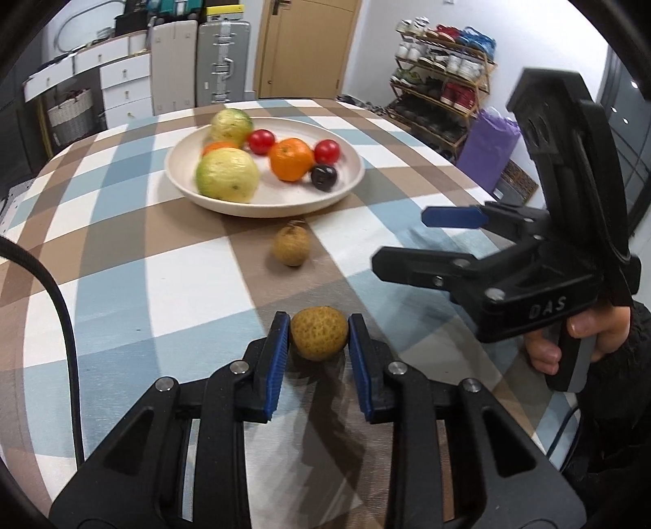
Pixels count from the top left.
Question: farther from camera: point (503, 179) than point (333, 145)?
Answer: yes

Question: Check if point (500, 303) is closer to camera than point (286, 77).
Answer: yes

Question: Point (397, 58) is how far from the camera?
Answer: 1262 mm

Question: Is point (320, 44) at less than 4000 mm from the camera?
Answer: yes

Question: What's the depth to point (235, 262)?
Answer: 164 mm

